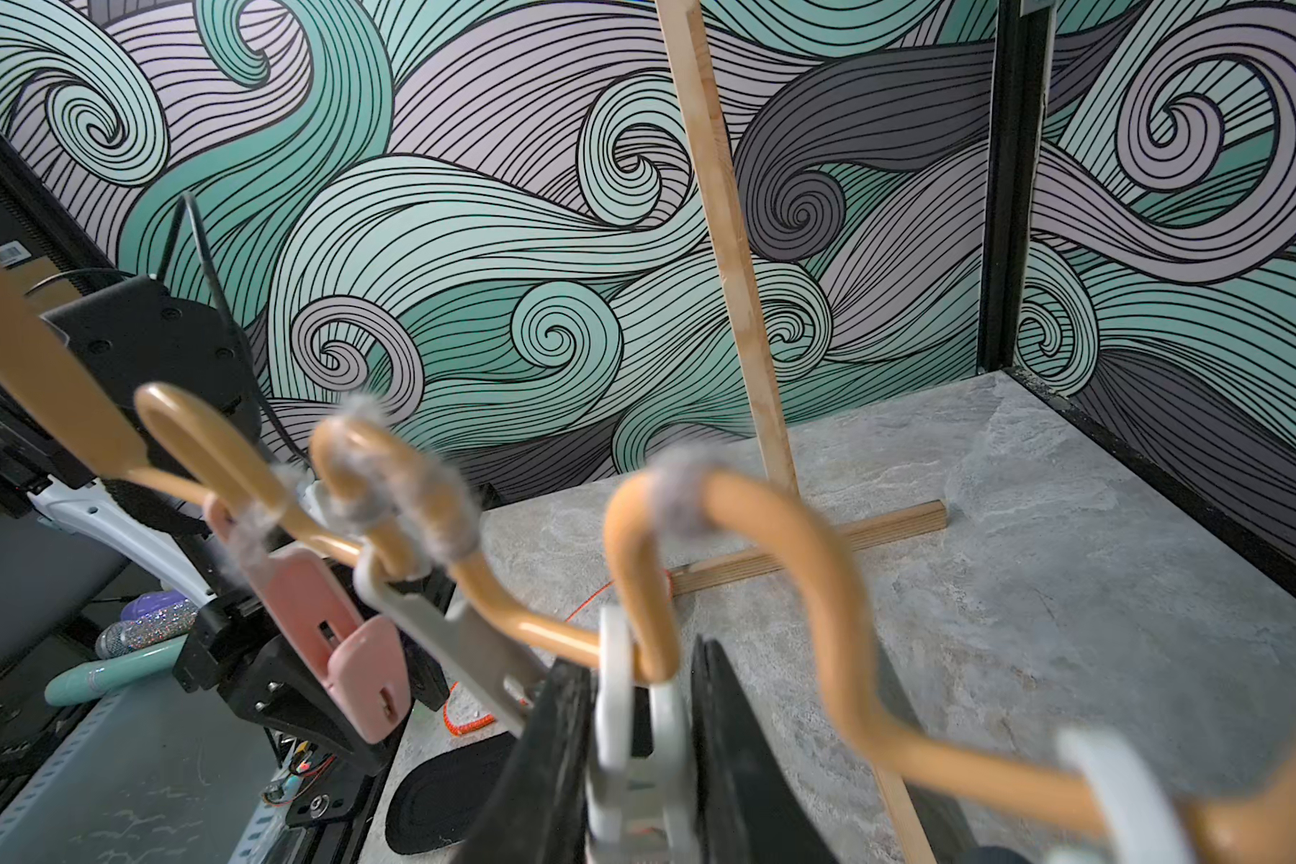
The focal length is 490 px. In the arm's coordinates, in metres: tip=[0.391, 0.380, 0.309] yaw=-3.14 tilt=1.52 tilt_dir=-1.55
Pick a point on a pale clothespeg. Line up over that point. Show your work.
Pale clothespeg: pixel (622, 757)
Going straight down, the gripper lands at: (635, 704)
Offset right in the picture ≈ 0.001 m
Offset up in the picture ≈ -0.016 m
Picture right, in the arm's axes = (cos(yaw), sin(yaw)) = (cos(-3.14), sin(-3.14)) = (-1.000, -0.002)
Picture up, in the arm's axes = (-sin(yaw), cos(yaw)) = (0.002, -1.000)
Move = offset right × picture right + offset up × picture up = 0.001 × (-1.000, -0.002) + (-0.016) × (0.002, -1.000) = (-0.001, 0.016) m
Goal = tip + move = (0.391, 0.380) + (-0.001, 0.016) = (0.390, 0.396) m
Distance to move = √((-0.001)² + 0.016²) = 0.016 m
Lined up to begin with (within 0.02 m)? 0.016 < 0.02, so yes
